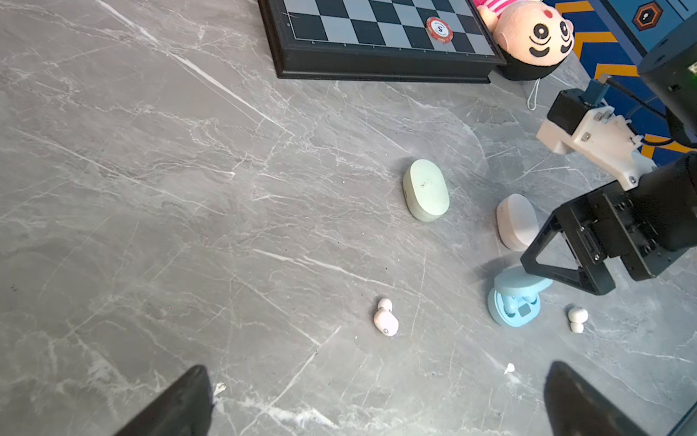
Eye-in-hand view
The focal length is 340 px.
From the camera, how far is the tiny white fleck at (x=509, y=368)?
319 millimeters

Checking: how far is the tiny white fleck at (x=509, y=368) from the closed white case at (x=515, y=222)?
136 millimeters

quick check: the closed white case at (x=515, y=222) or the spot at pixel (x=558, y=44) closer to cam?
the closed white case at (x=515, y=222)

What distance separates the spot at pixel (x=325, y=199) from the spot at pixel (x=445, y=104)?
222 millimeters

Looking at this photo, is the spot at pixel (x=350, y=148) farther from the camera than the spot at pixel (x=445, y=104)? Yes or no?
no

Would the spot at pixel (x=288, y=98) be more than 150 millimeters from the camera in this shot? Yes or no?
yes

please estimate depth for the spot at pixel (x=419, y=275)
325 millimeters

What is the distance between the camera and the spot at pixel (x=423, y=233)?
344 millimeters

